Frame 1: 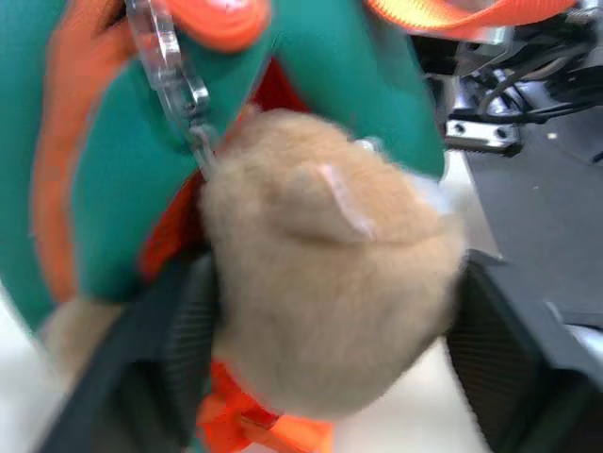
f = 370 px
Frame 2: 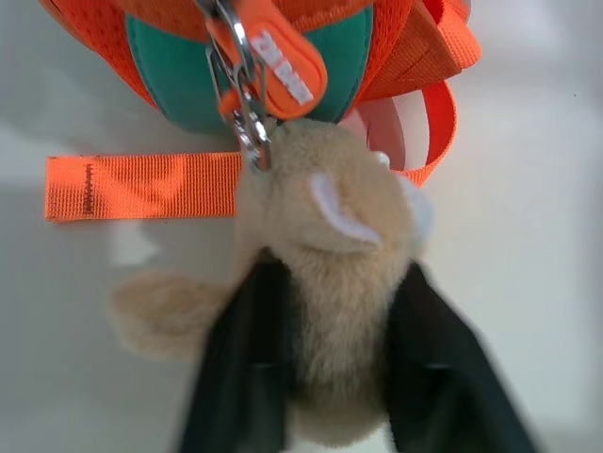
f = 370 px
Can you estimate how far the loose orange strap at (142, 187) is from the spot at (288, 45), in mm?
distance from the spot at (288, 45) to the loose orange strap at (142, 187) is roughly 85 mm
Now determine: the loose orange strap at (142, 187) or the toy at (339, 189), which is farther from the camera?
Of the loose orange strap at (142, 187) and the toy at (339, 189), the one sitting further away is the loose orange strap.
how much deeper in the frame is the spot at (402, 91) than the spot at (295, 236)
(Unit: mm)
The additional distance from the camera to the spot at (402, 91), beyond the spot at (295, 236), is 53 mm.
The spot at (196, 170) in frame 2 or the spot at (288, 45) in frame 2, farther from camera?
Checking the spot at (196, 170) in frame 2 against the spot at (288, 45) in frame 2, the farther from the camera turns out to be the spot at (196, 170) in frame 2.
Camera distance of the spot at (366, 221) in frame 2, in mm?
The estimated depth of the spot at (366, 221) in frame 2 from the camera is 68 mm.
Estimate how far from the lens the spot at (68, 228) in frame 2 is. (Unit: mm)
Measured from the camera, the spot at (68, 228) in frame 2 is 127 mm away.
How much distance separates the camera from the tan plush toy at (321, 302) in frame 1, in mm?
The camera is separated from the tan plush toy at (321, 302) in frame 1 by 69 mm.
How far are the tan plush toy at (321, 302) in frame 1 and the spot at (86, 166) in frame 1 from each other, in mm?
In the real scene, the tan plush toy at (321, 302) in frame 1 and the spot at (86, 166) in frame 1 are separated by 54 mm, point to point.
